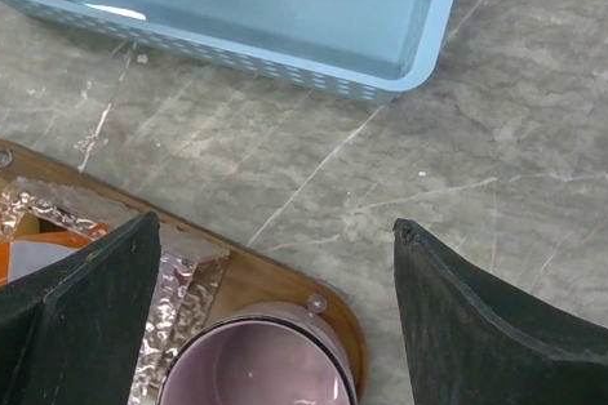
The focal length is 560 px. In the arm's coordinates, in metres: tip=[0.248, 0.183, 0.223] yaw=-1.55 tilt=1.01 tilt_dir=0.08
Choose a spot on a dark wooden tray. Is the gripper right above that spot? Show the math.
Dark wooden tray: at (258, 280)
Spot straight below the gripper: (322, 233)
Gap right in the image ≈ -0.036 m
Gap up in the image ≈ -0.028 m
Image right, in the arm's axes = (cos(yaw), sin(yaw)) = (cos(-1.55), sin(-1.55)) = (0.021, -1.000)
Image up, in the arm's axes = (-sin(yaw), cos(yaw)) = (1.000, 0.021)
Move = gap right × image right + gap up × image up = -0.036 × (0.021, -1.000) + (-0.028) × (1.000, 0.021) = (-0.029, 0.035) m
Target = tip + move = (0.248, 0.183) + (-0.029, 0.035) = (0.219, 0.218) m
Distance to move = √((-0.029)² + 0.035²) = 0.045 m
Lined up (within 0.02 m)? 0.045 ≥ 0.02, so no
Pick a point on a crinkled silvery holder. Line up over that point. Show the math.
Crinkled silvery holder: at (72, 207)
Spot straight below the gripper: (322, 233)
Gap right in the image ≈ -0.112 m
Gap up in the image ≈ 0.012 m
Image right, in the arm's axes = (cos(yaw), sin(yaw)) = (cos(-1.55), sin(-1.55)) = (0.021, -1.000)
Image up, in the arm's axes = (-sin(yaw), cos(yaw)) = (1.000, 0.021)
Move = gap right × image right + gap up × image up = -0.112 × (0.021, -1.000) + 0.012 × (1.000, 0.021) = (0.010, 0.112) m
Target = tip + move = (0.248, 0.183) + (0.010, 0.112) = (0.258, 0.295) m
Distance to move = √(0.010² + 0.112²) = 0.112 m
Lined up already (within 0.02 m)? 0.112 ≥ 0.02, so no
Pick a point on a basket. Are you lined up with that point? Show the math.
Basket: at (309, 3)
Spot straight below the gripper: (322, 233)
Gap right in the image ≈ -0.006 m
Gap up in the image ≈ 0.152 m
Image right, in the arm's axes = (cos(yaw), sin(yaw)) = (cos(-1.55), sin(-1.55)) = (0.021, -1.000)
Image up, in the arm's axes = (-sin(yaw), cos(yaw)) = (1.000, 0.021)
Move = gap right × image right + gap up × image up = -0.006 × (0.021, -1.000) + 0.152 × (1.000, 0.021) = (0.152, 0.009) m
Target = tip + move = (0.248, 0.183) + (0.152, 0.009) = (0.400, 0.192) m
Distance to move = √(0.152² + 0.009²) = 0.152 m
Lined up (within 0.02 m)? 0.152 ≥ 0.02, so no
